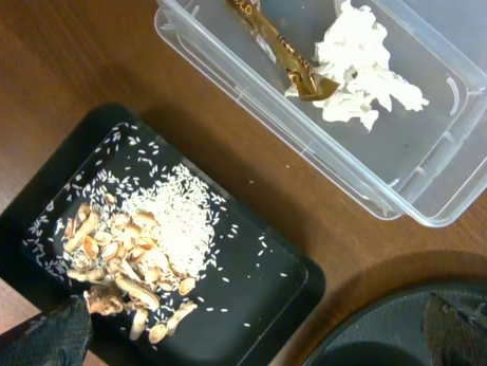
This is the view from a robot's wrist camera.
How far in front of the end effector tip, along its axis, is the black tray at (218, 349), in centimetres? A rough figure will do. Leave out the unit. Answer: 17
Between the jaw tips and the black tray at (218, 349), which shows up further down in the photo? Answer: the black tray at (218, 349)
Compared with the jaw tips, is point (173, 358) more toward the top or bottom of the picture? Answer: bottom
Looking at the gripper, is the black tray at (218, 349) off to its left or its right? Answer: left
